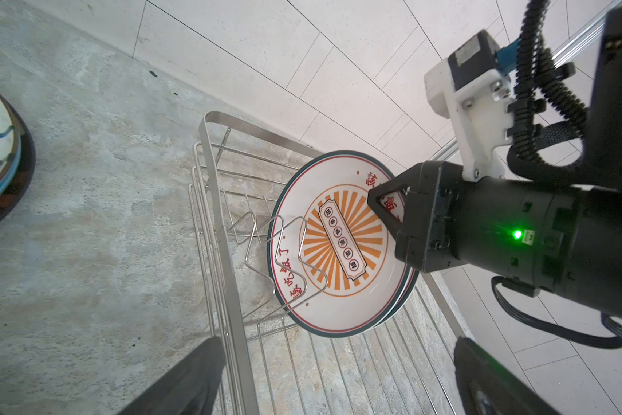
Query: If I wanted my jaws lined up with the plate seen at 343,253, how far would I slide sideways? In metres, please.
Result: 0.005 m to the right
Query: Please estimate how far the plate seen at 343,253 lies ahead of the gripper tips along its pointing axis. In metres, please.
Result: 0.162 m
